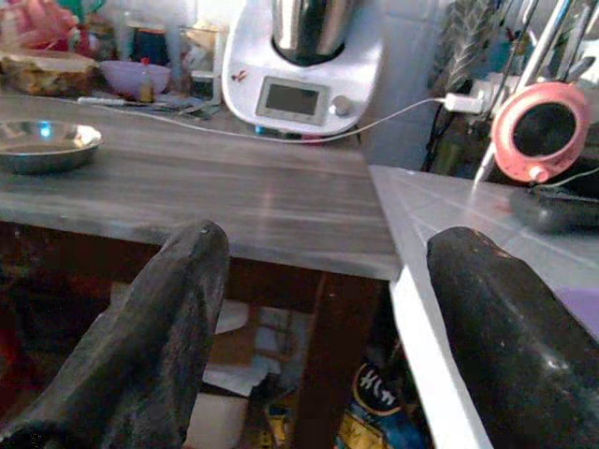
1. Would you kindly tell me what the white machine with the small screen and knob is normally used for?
Preparing and cooking food.
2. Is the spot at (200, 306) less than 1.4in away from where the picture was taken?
no
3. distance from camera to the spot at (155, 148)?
approx. 19.9in
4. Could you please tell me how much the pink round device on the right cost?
Sorry, the photo can't show that.
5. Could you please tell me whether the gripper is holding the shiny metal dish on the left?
No, it isn't.
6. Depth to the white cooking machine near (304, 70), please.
approx. 25.5in
